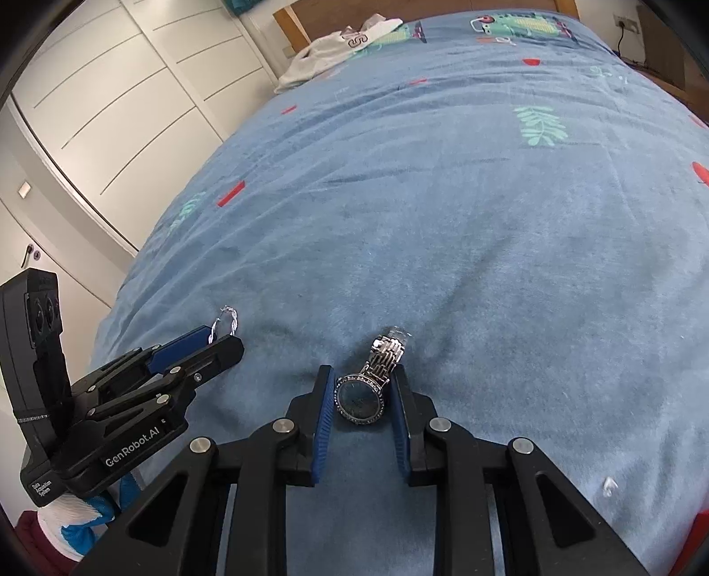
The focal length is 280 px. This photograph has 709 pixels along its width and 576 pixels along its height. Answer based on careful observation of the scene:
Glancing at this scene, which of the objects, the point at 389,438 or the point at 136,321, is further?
the point at 136,321

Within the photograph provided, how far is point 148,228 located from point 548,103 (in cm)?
124.6

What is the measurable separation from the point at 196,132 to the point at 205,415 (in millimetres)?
1359

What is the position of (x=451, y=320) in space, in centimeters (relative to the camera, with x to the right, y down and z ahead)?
(4.2, 1.4, 11.2)

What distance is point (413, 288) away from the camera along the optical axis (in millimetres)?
129

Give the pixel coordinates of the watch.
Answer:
(358, 399)

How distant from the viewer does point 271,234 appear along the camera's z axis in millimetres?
208

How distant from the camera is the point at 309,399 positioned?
0.299 ft

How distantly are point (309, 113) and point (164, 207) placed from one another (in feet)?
2.919

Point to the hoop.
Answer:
(230, 317)

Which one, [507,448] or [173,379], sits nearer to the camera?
[507,448]

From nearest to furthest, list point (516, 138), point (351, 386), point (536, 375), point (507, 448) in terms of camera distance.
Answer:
1. point (507, 448)
2. point (536, 375)
3. point (351, 386)
4. point (516, 138)

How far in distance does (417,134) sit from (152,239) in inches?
22.53

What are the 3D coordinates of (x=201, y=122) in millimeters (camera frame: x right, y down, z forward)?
(-743, -812, 1002)

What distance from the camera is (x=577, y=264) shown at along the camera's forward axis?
0.098m

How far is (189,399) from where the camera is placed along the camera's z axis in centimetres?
11.1

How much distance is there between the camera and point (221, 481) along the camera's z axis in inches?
2.32

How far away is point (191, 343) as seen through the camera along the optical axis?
0.168m

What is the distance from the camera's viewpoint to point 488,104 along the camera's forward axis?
218 mm
